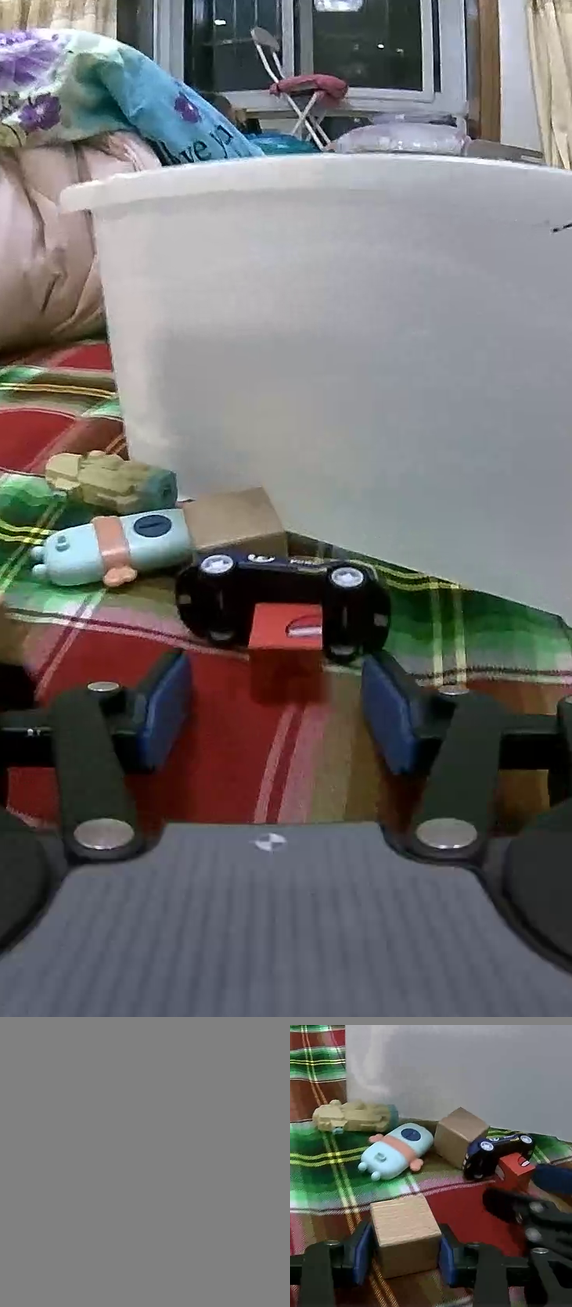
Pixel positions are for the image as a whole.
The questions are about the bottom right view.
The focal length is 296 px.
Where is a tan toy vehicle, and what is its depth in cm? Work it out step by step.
Pixel: (352, 1117)
Edges: (312, 1115), (397, 1117)
Size in pixels = √((397 - 312)² + (1117 - 1115)²) = 85 px
Actual size ≈ 6.5 cm
Distance from the camera = focal length · actual size / size in pixels = 296 · 6.5 / 85 = 22.6 cm
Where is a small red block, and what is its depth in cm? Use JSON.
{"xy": [515, 1169], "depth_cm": 18.9}
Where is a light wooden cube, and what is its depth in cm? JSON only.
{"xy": [405, 1241], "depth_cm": 12.6}
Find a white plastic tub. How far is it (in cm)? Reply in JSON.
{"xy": [482, 1049], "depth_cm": 20.0}
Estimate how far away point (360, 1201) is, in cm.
17.9
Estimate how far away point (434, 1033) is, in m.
0.192
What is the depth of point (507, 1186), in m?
0.196
